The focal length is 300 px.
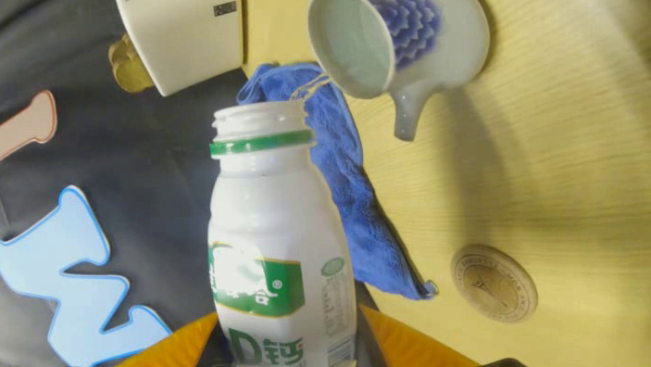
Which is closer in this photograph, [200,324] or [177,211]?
[200,324]

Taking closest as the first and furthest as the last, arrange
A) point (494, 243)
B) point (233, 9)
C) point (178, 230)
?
1. point (494, 243)
2. point (233, 9)
3. point (178, 230)

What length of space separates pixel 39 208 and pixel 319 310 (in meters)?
0.636

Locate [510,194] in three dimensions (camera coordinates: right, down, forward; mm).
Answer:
(133, 8, 179)

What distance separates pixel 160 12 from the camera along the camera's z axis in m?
0.268

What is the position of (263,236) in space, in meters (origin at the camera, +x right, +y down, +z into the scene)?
(-0.019, 0.019, 0.090)

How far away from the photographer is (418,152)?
25.2 centimetres

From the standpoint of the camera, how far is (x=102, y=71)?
1.443 ft

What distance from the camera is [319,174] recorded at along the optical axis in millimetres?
108

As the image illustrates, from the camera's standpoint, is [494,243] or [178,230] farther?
[178,230]

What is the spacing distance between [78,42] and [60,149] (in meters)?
0.315

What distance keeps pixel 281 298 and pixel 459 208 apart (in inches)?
7.69

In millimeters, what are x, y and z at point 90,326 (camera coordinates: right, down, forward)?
(-460, 337, 376)

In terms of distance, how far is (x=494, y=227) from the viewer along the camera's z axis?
205 mm

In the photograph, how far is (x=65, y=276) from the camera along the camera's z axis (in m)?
0.375

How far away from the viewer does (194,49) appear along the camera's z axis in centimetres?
35.9

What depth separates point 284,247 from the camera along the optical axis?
0.090 m

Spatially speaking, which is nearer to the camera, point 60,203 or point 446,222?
point 446,222

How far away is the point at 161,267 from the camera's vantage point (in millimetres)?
444

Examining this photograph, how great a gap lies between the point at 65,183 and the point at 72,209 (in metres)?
0.065

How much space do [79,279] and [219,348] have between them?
1.733 feet

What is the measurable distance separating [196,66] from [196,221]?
0.985ft

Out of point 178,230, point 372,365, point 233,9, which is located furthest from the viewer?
point 178,230
